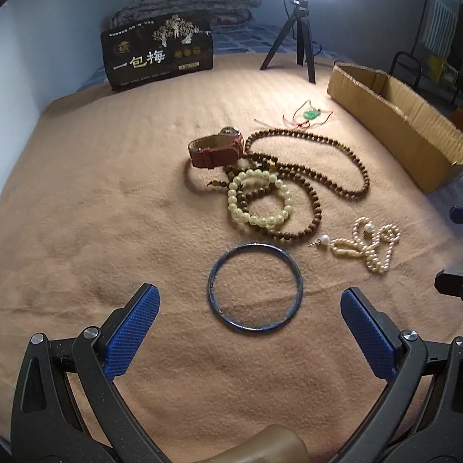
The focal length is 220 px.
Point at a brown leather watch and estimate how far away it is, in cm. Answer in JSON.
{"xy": [218, 150], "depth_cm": 18.9}
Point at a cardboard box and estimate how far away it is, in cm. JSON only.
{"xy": [414, 145], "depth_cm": 20.0}
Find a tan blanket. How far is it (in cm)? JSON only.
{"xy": [105, 208], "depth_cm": 19.1}
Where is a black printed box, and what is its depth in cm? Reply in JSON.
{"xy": [168, 45], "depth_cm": 32.1}
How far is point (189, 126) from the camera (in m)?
0.262
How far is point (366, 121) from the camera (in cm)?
26.8
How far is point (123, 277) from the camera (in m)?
0.157
